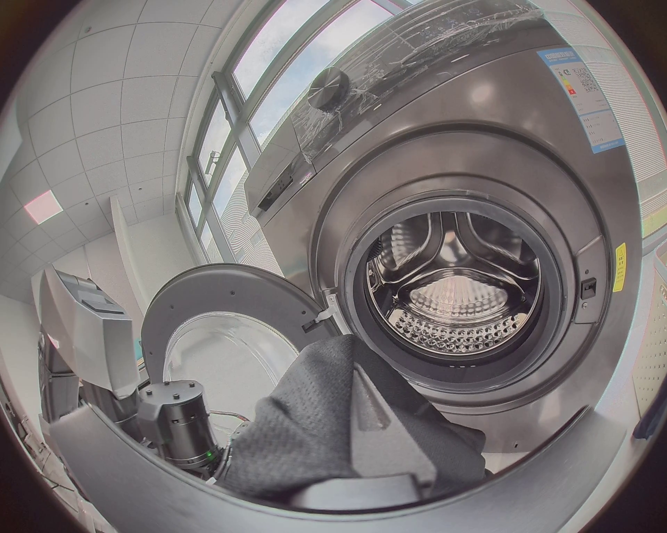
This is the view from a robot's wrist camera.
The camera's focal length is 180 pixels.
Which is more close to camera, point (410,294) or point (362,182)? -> Point (362,182)
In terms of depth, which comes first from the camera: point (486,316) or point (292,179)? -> Point (292,179)
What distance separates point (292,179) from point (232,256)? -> About 258.9 centimetres
